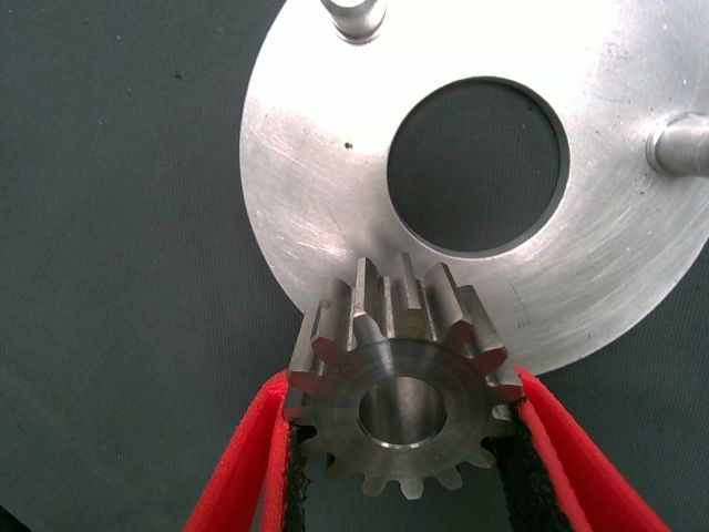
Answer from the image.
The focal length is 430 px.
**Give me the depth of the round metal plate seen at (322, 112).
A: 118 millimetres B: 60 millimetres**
A: 118 millimetres

